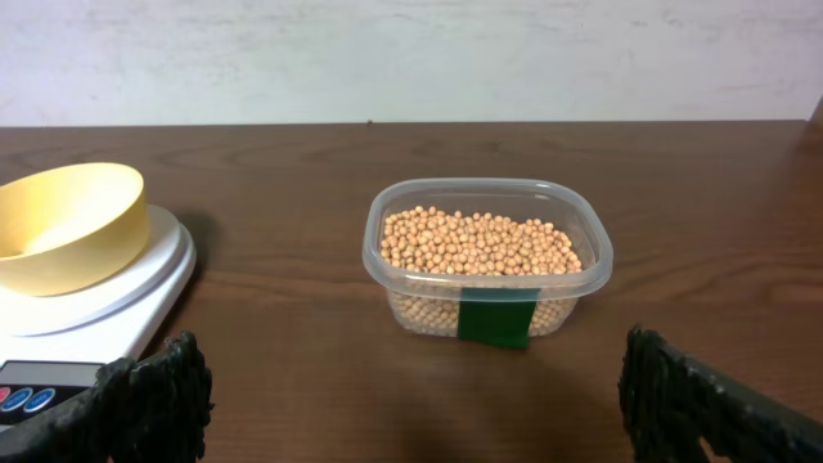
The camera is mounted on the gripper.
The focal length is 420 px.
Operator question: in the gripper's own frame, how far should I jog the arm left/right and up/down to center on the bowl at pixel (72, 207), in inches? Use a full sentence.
Aligning the claw with the bowl at pixel (72, 207) in the tool frame takes 10.6 inches left and 2.0 inches down.

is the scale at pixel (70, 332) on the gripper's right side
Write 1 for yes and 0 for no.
0

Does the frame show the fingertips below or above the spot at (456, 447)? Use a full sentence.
In the frame, the fingertips are above the spot at (456, 447).

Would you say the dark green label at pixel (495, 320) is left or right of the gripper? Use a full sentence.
Measured against the claw, the dark green label at pixel (495, 320) lies right.

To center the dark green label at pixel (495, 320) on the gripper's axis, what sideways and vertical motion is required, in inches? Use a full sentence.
To center the dark green label at pixel (495, 320) on the tool axis, the gripper moves 2.3 inches right and 3.8 inches down.

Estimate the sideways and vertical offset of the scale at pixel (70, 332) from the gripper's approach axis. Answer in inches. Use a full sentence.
To center the scale at pixel (70, 332) on the tool axis, the gripper moves 9.1 inches left and 4.4 inches down.

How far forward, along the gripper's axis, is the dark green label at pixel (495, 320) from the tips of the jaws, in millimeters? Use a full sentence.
Counting only the direction the gripper points, the dark green label at pixel (495, 320) is ahead of the jaw tips by 153 millimeters.

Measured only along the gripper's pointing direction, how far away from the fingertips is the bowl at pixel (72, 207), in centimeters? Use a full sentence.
The forward offset of the bowl at pixel (72, 207) from the gripper's fingertips along the gripper's axis is 23.5 centimeters.

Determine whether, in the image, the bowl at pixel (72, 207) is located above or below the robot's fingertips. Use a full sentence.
The bowl at pixel (72, 207) appears above the robot's fingertips in the image.

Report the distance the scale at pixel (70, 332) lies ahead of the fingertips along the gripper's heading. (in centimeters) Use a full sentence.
Ignoring sideways offset, the scale at pixel (70, 332) is ahead of the fingertips along the gripper's pointing direction by 15.5 centimeters.

